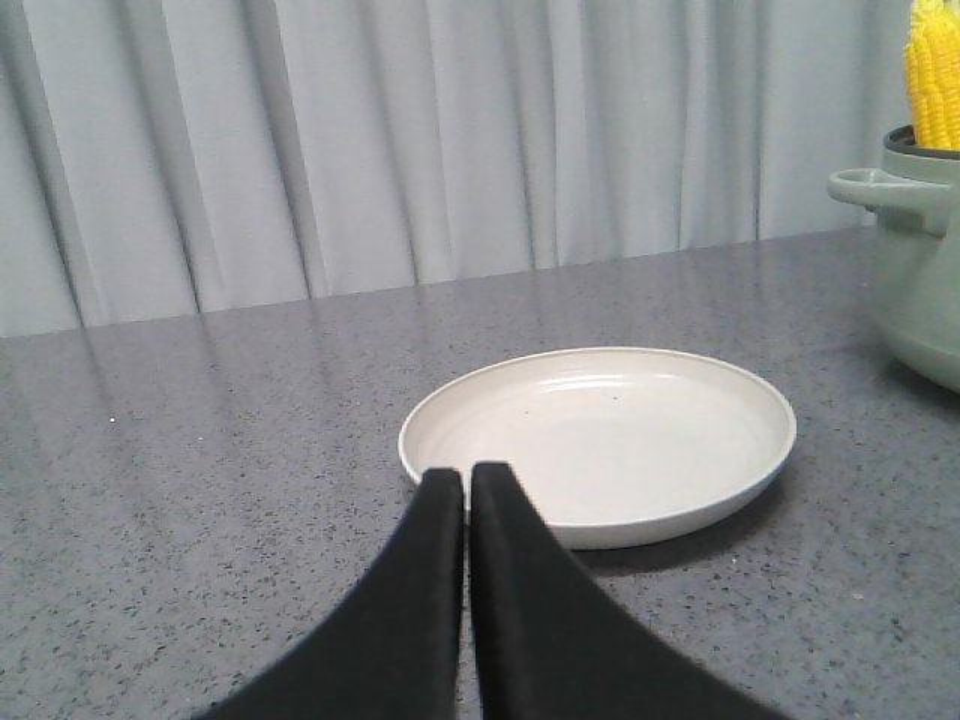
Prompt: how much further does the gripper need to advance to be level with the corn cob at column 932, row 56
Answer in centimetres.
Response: 33.5 cm

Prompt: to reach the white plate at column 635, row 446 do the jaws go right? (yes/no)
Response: yes

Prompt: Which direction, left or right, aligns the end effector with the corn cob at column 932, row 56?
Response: right

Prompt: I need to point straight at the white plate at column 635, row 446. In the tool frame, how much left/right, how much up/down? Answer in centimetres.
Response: right: 9.7 cm, down: 12.9 cm

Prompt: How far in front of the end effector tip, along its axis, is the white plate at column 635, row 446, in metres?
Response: 0.239 m

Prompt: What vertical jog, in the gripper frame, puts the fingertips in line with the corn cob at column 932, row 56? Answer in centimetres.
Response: up: 6.2 cm

